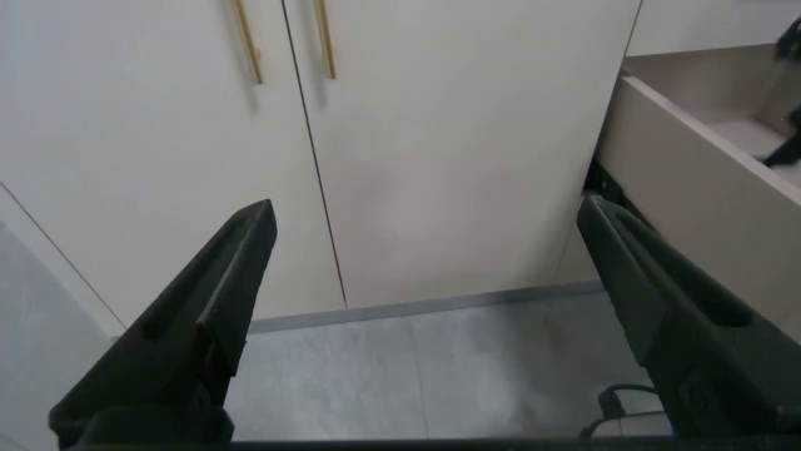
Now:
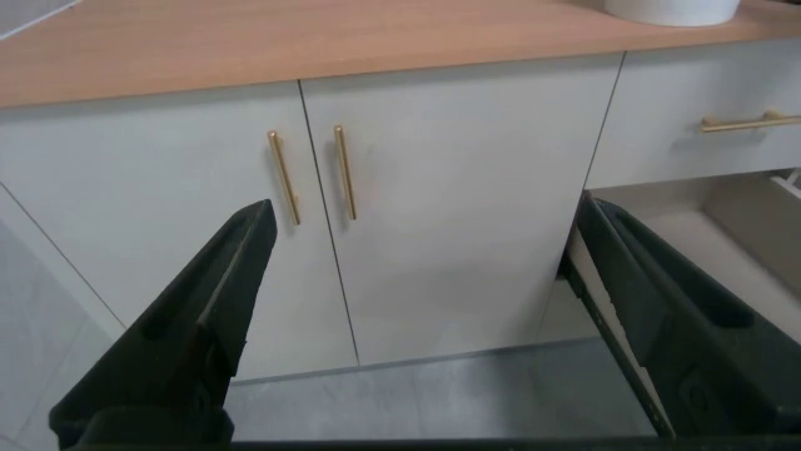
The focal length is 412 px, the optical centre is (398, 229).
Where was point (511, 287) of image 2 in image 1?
[527, 205]
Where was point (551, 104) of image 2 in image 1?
out of view
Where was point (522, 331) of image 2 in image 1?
[538, 269]
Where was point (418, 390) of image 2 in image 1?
[417, 344]
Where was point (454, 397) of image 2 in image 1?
[459, 352]
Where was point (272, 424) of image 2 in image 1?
[246, 381]
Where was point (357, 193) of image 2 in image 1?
[336, 47]
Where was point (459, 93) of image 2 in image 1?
out of view
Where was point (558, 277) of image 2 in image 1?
[583, 193]
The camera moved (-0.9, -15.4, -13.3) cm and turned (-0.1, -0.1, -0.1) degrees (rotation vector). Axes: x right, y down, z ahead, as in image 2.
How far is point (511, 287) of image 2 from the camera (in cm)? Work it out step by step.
Match in image 1: (527, 205)
Lens distortion: small
With the camera's turn undone = (527, 205) rotated by (0.1, 0.1, 0.1) degrees = (528, 204)
Disparity in y = 204 − 287 = -83 px
Pixels from centre = 204 − 229 = -25 px
Depth = (focal length × move down − pixels from centre × move ahead) / disparity = (412 × (-15.4) − (-25) × (-13.3)) / (-83) = (-6344.8 − 332.5) / (-83) = -6677.3 / (-83) = 80.4 cm
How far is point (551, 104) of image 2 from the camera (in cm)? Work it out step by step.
Match in image 1: out of view, so can't triangulate
Estimated depth ≈ 54.2 cm
